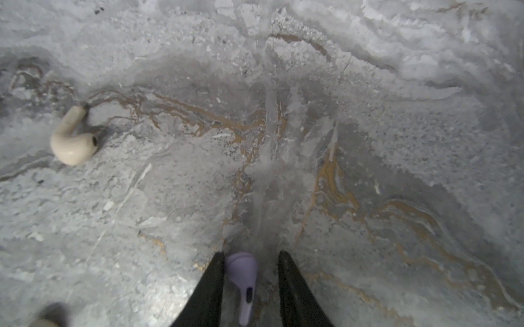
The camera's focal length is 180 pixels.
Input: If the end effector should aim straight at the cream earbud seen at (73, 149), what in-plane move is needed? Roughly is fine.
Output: left 93 mm, up 51 mm
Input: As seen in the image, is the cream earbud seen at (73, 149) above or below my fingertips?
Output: above
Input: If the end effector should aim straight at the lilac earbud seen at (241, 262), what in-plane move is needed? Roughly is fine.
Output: left 7 mm, up 0 mm
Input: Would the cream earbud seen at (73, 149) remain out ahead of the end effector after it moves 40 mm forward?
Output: no
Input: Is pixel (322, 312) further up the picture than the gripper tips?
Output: no
